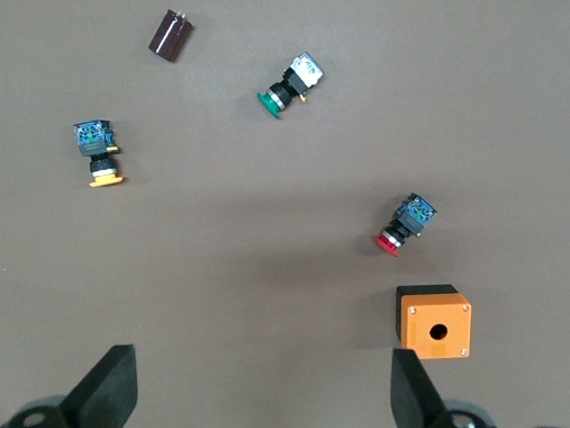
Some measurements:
Give a pixel on a yellow button, and its distance along the optical axis in metres. Don't guess: give "None" if it isn't shown.
(99, 152), 0.524m

depth of the surface at (25, 395)
(Unit: metres) Leave out the unit.
0.635

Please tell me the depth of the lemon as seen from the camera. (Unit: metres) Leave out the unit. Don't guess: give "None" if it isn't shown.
None

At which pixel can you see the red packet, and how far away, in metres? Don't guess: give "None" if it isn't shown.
None

